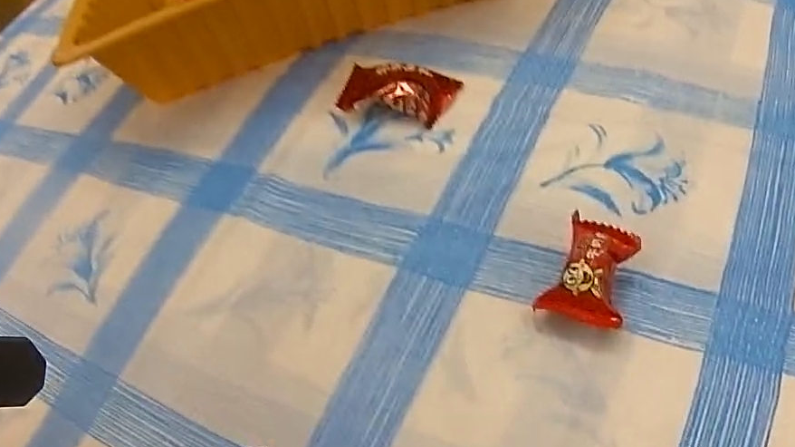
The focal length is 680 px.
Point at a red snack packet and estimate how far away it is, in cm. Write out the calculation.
Pixel: (597, 247)
Edges: (575, 319), (611, 225)
Apparent size = √((611 - 575)² + (319 - 225)²) = 101 px
Actual size ≈ 3.6 cm
Depth = focal length × actual size / apparent size = 680 × 3.6 / 101 = 24.2 cm
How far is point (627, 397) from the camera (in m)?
0.219
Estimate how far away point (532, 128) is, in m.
0.290
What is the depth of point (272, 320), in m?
0.254
